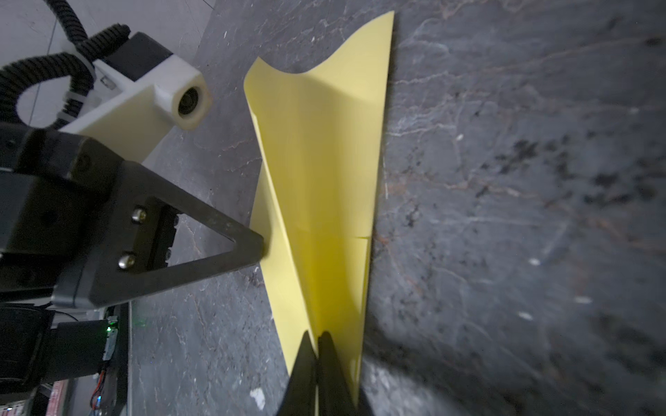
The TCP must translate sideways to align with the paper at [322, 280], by 0.3 centimeters to the right.
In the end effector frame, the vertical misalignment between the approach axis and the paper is 1.4 centimeters up.
